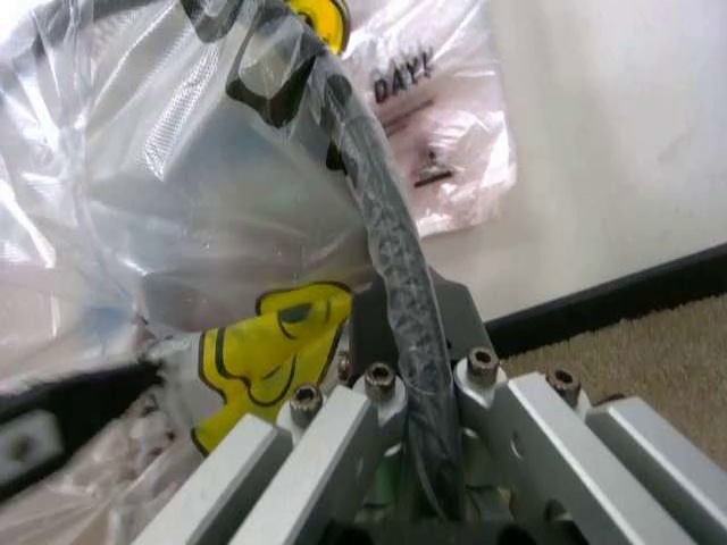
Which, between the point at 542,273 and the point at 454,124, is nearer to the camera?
the point at 454,124

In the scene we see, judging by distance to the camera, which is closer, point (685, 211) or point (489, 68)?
point (489, 68)

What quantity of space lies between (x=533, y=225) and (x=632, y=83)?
0.433 feet

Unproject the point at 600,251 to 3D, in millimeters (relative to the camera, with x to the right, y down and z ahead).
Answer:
(275, -21, 417)

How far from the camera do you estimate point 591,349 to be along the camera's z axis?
1.442 feet

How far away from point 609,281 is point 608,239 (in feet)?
0.144

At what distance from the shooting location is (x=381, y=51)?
31.1 centimetres

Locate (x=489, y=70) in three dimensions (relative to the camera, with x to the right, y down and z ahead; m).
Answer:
(0.104, -0.124, 0.296)

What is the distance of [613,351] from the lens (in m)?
0.426

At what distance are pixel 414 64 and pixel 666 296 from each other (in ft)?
1.198

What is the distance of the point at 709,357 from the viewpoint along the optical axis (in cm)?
38.0

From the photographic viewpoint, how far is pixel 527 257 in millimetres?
429

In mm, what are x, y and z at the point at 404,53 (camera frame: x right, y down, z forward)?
(37, -139, 306)

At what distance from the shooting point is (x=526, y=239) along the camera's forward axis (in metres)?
0.419

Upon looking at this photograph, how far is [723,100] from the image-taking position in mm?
341

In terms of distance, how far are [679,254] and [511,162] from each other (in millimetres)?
260

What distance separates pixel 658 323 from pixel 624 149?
0.550ft

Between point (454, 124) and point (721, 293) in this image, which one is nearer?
point (454, 124)

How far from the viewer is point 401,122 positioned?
329 mm

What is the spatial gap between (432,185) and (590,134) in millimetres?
170

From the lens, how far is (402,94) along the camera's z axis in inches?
12.57
